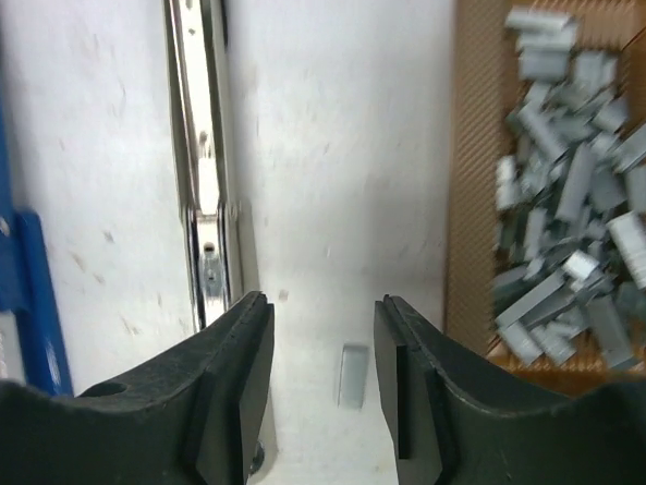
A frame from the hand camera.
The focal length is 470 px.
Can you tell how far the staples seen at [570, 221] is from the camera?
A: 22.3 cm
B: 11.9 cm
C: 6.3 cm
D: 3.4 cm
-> A
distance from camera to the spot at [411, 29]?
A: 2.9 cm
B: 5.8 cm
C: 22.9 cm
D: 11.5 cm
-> C
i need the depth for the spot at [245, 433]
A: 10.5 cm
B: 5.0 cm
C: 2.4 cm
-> A
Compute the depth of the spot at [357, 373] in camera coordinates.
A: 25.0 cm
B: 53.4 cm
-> A
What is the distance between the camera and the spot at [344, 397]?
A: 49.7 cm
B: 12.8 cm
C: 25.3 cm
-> C
